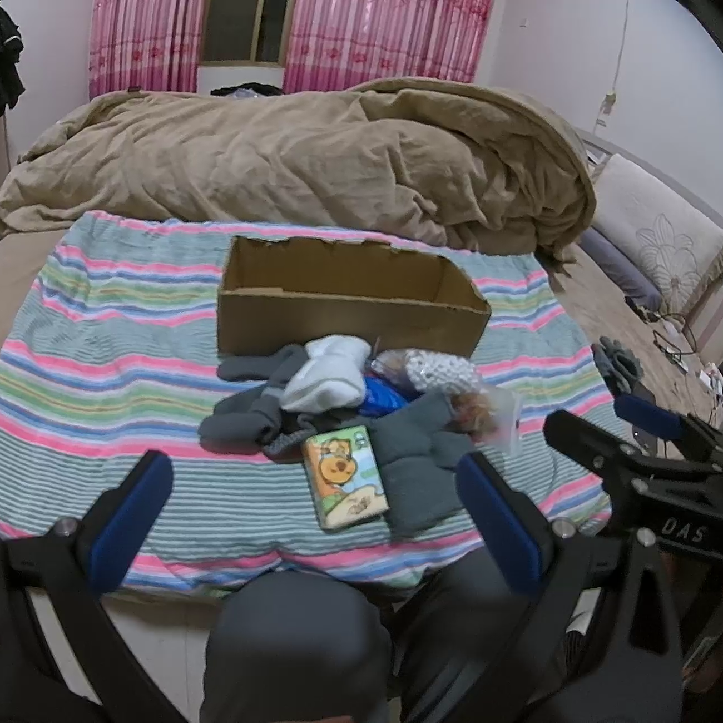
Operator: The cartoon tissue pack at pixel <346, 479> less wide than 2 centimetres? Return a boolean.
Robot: false
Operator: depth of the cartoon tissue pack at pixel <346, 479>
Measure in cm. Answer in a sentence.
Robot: The cartoon tissue pack at pixel <346, 479> is at a depth of 21.7 centimetres.
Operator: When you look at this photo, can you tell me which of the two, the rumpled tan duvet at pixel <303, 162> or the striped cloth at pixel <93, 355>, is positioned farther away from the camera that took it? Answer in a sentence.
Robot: As for the rumpled tan duvet at pixel <303, 162> and the striped cloth at pixel <93, 355>, the farther away is the rumpled tan duvet.
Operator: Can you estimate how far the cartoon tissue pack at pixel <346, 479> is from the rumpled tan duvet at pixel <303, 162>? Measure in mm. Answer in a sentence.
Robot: Taking depth into account, the rumpled tan duvet at pixel <303, 162> and the cartoon tissue pack at pixel <346, 479> are 466 millimetres apart.
